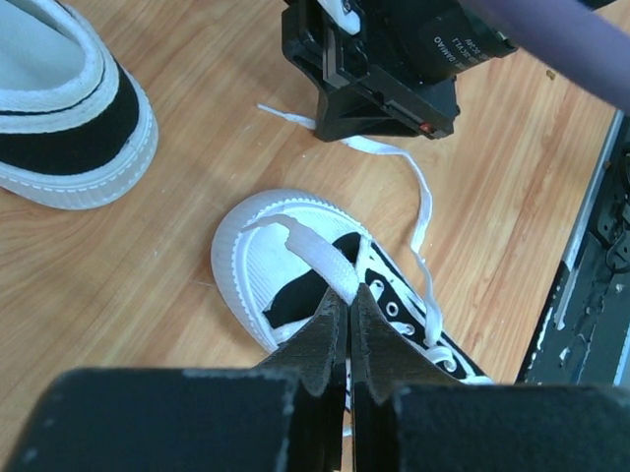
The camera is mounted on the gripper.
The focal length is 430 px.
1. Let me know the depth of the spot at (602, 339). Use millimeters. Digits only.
399
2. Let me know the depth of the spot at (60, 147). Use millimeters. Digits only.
174
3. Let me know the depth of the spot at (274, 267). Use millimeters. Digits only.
229
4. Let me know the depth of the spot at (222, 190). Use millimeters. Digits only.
263
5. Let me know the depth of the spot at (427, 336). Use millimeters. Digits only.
235
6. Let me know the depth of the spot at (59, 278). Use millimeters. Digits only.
226
